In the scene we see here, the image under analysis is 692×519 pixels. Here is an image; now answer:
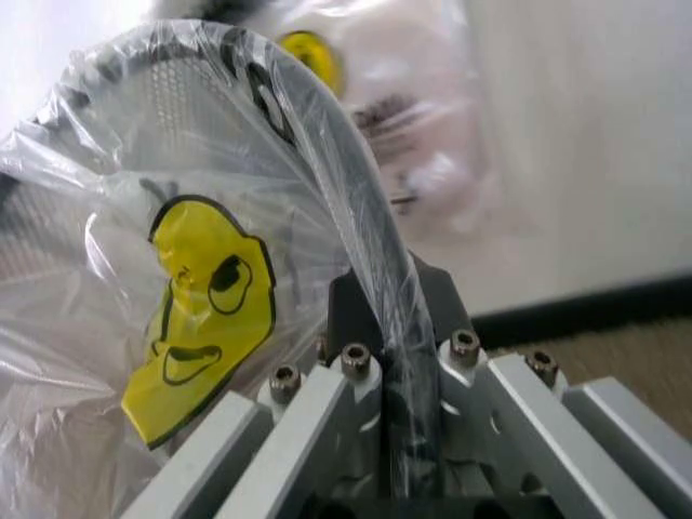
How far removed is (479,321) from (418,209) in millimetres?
195

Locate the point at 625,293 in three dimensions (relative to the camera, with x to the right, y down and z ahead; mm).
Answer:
(334, 27, 410)

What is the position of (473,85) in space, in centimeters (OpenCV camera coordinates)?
(11.2, -11.4, 30.0)

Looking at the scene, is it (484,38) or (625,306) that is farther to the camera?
(625,306)

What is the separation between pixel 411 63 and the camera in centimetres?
31.2

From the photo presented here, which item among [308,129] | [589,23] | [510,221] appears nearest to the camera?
[308,129]

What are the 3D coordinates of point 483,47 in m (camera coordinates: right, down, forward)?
(0.139, -0.159, 0.343)

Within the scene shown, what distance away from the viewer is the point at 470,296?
0.480 m

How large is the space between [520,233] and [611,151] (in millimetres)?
106

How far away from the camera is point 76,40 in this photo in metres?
0.477

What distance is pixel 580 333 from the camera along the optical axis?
44.6cm

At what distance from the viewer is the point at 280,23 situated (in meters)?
0.369

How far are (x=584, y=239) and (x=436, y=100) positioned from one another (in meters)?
0.228

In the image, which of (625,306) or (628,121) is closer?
(628,121)

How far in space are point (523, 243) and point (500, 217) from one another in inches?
1.55

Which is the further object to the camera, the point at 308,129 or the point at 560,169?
the point at 560,169

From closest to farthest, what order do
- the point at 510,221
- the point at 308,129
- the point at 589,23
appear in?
1. the point at 308,129
2. the point at 589,23
3. the point at 510,221

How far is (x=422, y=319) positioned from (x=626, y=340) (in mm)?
458

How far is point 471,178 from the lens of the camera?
33.1 cm

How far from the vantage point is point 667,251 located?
1.242 feet

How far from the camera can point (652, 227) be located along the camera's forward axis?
0.372 metres

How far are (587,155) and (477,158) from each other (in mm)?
136

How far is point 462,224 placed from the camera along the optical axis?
1.177ft
